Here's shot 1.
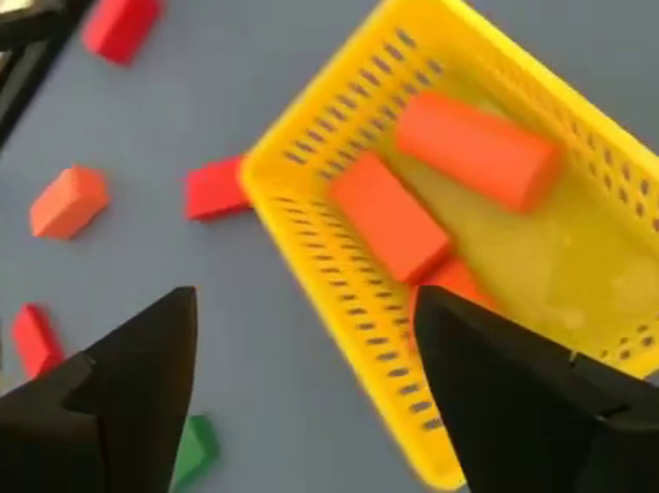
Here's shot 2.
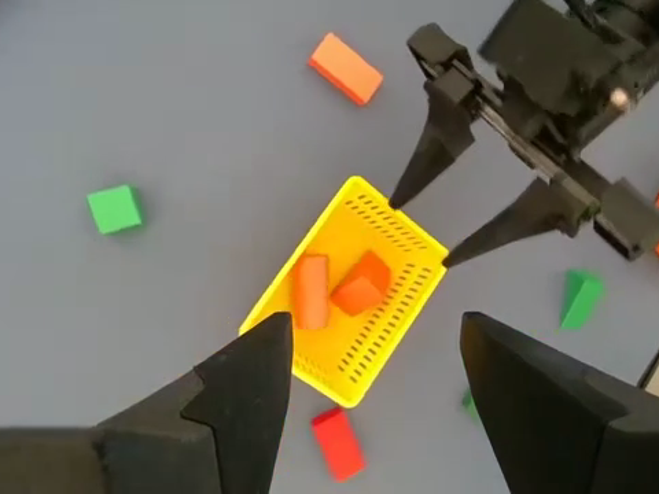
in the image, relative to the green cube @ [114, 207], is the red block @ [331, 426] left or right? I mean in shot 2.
Right.
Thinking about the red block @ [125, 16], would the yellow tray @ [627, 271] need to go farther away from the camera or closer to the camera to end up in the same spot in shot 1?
Farther.
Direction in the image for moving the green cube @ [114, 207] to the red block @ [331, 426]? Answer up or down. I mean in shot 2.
Down.
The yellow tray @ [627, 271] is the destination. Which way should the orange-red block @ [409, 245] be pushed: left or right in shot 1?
Right.
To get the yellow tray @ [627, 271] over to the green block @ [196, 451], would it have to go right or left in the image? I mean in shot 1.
Left.
